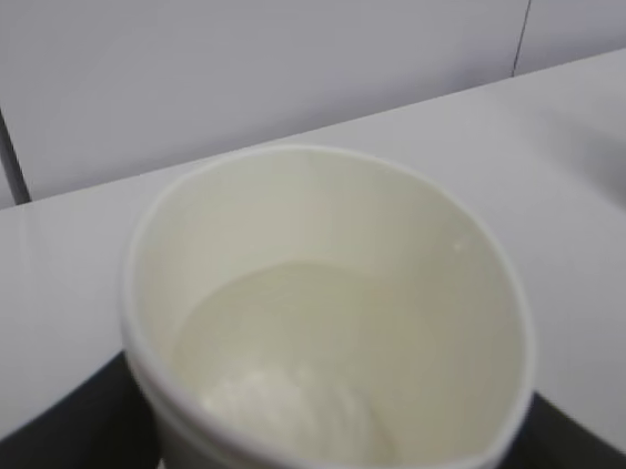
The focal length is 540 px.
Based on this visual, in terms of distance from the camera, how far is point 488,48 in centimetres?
43.1

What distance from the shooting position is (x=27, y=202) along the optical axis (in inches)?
12.24

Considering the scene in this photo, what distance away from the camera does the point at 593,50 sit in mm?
498

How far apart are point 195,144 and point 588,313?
0.24 meters

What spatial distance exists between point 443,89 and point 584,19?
0.15 metres

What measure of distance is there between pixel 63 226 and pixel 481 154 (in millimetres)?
251

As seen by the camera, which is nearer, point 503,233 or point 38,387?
point 38,387

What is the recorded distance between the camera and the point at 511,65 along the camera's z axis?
0.46 metres

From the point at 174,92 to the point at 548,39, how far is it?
1.063 ft

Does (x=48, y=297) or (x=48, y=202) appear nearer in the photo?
(x=48, y=297)

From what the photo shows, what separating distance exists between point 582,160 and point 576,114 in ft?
0.21

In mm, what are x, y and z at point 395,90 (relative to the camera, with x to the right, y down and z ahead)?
(62, -108, 407)

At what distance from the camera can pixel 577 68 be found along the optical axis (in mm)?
464

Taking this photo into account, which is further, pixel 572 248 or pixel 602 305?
pixel 572 248

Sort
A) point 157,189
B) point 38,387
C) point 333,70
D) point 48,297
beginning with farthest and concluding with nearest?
point 333,70, point 157,189, point 48,297, point 38,387

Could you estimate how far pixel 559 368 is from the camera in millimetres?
224

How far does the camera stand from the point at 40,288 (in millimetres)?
250

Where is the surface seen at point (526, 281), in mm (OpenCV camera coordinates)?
(100, 22, 262)

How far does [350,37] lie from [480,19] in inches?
4.60

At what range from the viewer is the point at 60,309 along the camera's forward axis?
240mm

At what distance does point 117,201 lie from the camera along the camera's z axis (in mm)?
303

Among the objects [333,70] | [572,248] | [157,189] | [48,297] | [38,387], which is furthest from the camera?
[333,70]

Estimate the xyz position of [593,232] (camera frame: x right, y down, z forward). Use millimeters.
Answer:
(146, -1, 291)
